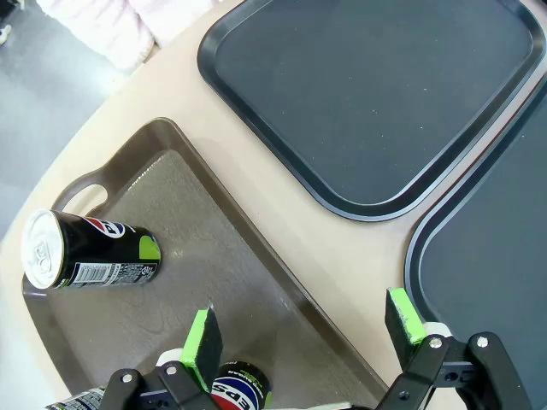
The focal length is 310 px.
1. What is the true 3D distance from point (x=59, y=349) to the long brown tray at (x=222, y=247)? A rough figure will do.
24 cm
2. Find the difference in distance from the camera, point (x=86, y=260) versus point (x=423, y=338). A rough figure will do.
9 cm
3. Can you tell how far point (x=59, y=349) is from the camera? A rough figure will do.
27 cm
4. Could you estimate how far the long brown tray at (x=222, y=247) is from the camera? A rough figure will do.
26 cm
5. At what distance from the camera does point (x=352, y=356) appear? A rough figure will do.
22 cm
6. Say how far point (x=352, y=356) is from point (x=300, y=128). A rough figure will do.
19 cm
7. In three-dimensional space, how far apart are point (x=352, y=290) and point (x=86, y=260)? A rough figure will do.
19 cm
